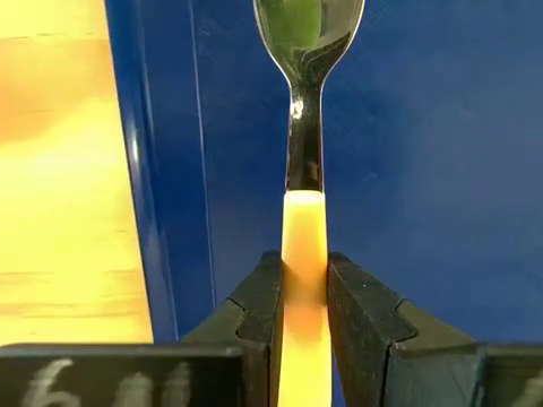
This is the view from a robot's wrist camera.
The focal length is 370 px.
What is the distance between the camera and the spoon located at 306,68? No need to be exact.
91 mm
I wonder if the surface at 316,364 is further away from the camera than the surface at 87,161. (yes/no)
No
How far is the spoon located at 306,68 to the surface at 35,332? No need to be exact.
167 mm
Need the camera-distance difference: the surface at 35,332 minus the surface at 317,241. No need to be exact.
72 mm
